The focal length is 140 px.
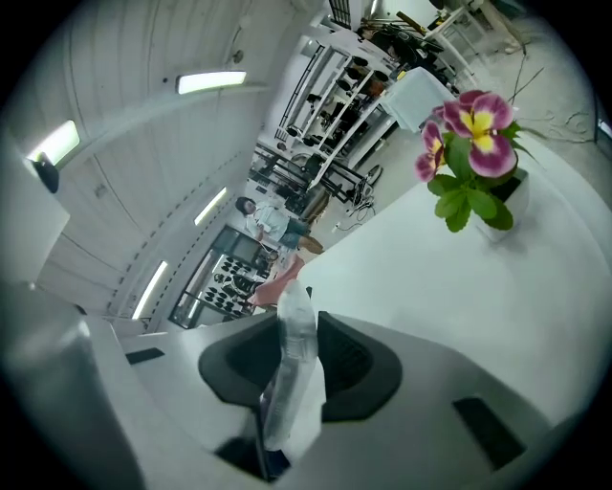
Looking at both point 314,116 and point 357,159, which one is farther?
point 357,159

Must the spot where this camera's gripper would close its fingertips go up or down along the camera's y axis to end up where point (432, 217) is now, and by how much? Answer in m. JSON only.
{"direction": "up", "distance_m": 0.097}

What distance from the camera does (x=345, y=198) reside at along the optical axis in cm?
287.2

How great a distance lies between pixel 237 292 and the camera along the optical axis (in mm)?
4173

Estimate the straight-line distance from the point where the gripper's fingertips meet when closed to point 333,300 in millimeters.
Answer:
276

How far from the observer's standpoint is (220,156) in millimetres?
2792

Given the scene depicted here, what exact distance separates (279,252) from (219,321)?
9.288 ft

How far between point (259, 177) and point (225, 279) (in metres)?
3.807

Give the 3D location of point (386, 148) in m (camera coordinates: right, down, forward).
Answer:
(1.454, -1.731, 2.160)

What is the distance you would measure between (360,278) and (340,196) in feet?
9.882

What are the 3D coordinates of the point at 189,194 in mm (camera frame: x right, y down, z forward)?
(-2490, -1046, 2501)

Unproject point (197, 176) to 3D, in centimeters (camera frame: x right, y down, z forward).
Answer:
(-228.2, -140.6, 243.8)

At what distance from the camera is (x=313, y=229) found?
159.74 inches

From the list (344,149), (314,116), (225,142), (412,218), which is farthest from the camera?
(344,149)

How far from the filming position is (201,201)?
120.79 inches

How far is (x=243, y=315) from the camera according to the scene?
3.961 metres

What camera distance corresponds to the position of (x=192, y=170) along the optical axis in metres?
2.190

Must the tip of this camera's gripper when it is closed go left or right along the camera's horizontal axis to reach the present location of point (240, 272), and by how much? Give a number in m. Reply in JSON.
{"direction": "left", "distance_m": 2.180}

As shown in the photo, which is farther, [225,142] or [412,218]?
[225,142]

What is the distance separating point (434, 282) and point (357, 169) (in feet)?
11.667

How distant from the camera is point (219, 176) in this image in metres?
3.255

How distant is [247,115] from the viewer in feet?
8.633

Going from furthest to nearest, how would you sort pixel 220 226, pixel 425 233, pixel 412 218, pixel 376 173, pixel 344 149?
pixel 220 226 > pixel 344 149 > pixel 376 173 > pixel 412 218 > pixel 425 233

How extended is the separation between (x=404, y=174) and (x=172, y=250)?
4706 millimetres

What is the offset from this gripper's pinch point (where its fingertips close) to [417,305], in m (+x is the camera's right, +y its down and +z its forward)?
(0.164, 0.035, 0.061)

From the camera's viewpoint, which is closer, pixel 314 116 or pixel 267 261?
pixel 314 116

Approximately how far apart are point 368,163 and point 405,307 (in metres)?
3.225
